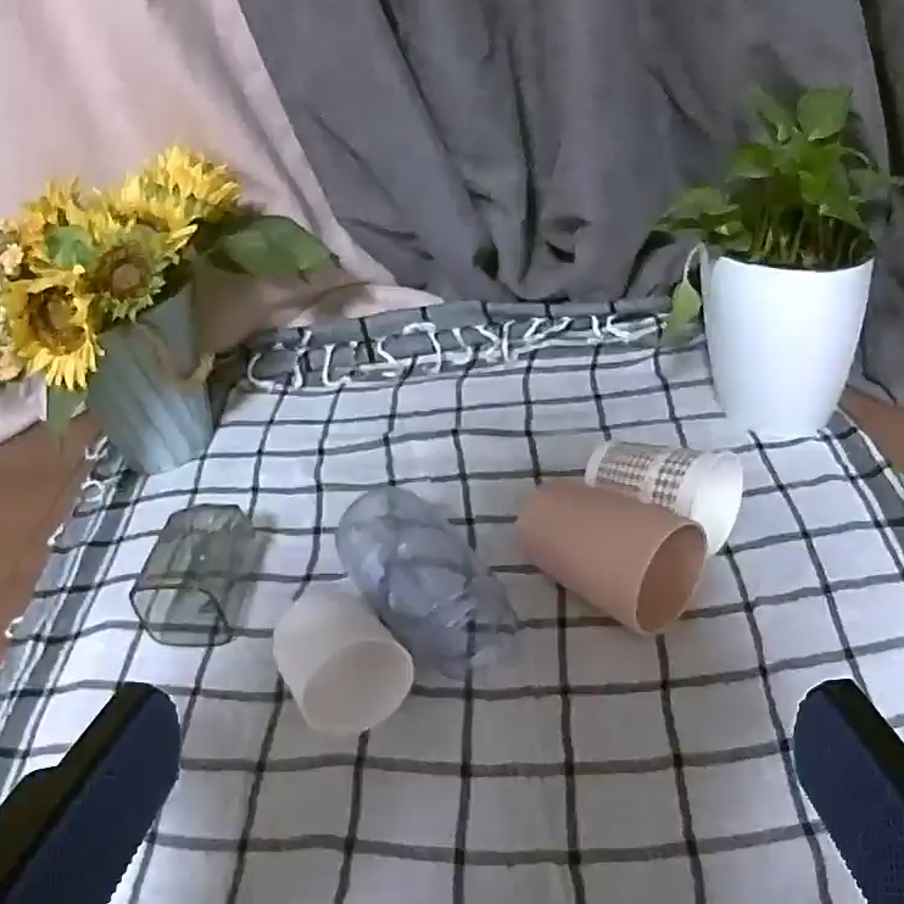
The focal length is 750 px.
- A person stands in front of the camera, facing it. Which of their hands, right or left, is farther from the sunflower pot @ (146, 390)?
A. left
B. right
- A. left
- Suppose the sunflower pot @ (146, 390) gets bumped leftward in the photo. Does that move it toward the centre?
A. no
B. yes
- A. no
